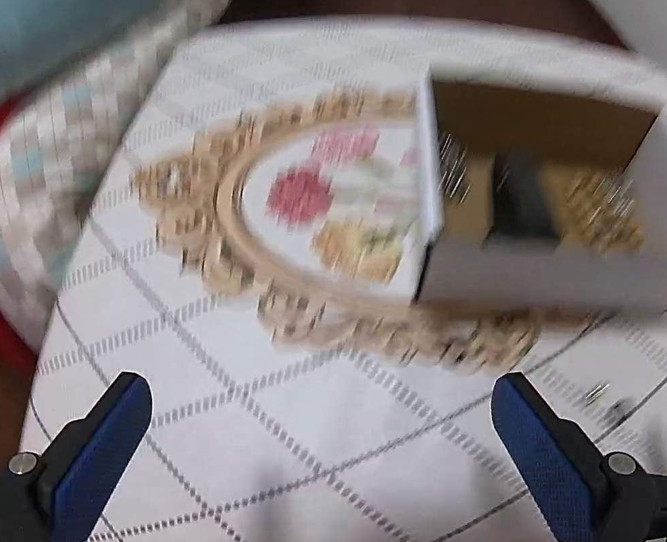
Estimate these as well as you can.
Give me the depth of the point at <44, 333>. (Unit: inches)
12.0 inches
Which has the larger distance to the camera, the point at <424, 30> or the point at <267, 5>?
the point at <267, 5>
What's farther from the viewpoint: the point at <320, 50> or the point at <64, 470>?
the point at <320, 50>
what is distance between the point at <82, 68> and the point at <64, 470>
(Unit: inches)
17.0 inches
Along the viewing direction, how far away is the point at <418, 55> in inches?
13.3 inches
Guess how far the point at <82, 68> is from the lens. (Unit: inches)
13.4 inches
